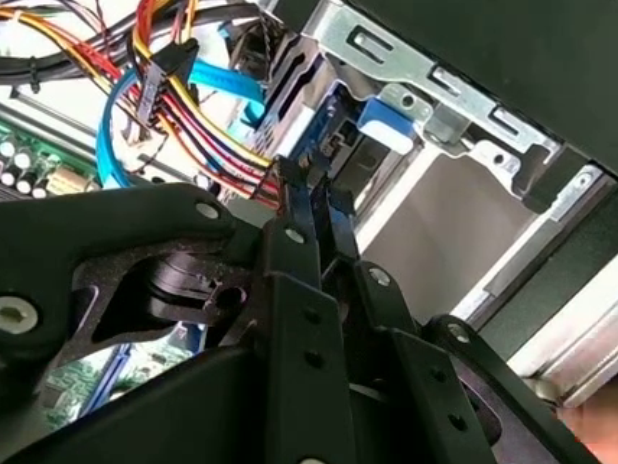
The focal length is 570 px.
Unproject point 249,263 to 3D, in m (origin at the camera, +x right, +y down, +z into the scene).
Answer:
(-0.012, 0.006, 0.114)

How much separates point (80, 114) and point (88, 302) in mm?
251

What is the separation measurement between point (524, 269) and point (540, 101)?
5.7cm

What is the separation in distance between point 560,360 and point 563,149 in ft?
1.096

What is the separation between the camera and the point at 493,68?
152 millimetres

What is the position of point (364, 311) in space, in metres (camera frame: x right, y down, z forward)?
(0.011, 0.016, 0.113)

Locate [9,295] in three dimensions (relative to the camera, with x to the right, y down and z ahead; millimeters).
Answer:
(-37, 8, 69)

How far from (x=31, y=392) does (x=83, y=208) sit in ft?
0.108

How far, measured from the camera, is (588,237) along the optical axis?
0.181 meters

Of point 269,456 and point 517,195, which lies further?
point 517,195

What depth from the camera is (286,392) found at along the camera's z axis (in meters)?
0.074

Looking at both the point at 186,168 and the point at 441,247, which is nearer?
the point at 441,247

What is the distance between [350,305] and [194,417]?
2.12 inches

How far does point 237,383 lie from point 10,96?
0.925ft

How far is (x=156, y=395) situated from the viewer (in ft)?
0.242

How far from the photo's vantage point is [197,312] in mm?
112

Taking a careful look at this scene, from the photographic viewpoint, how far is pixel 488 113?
16.3 centimetres

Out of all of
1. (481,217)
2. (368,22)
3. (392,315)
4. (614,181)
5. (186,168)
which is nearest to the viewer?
(392,315)

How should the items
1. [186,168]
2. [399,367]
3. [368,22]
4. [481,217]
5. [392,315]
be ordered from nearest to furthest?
[399,367] < [392,315] < [368,22] < [481,217] < [186,168]

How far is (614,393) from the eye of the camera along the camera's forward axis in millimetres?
447

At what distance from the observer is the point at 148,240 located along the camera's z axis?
3.69 inches

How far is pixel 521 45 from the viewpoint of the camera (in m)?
0.150

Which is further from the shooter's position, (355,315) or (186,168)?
(186,168)
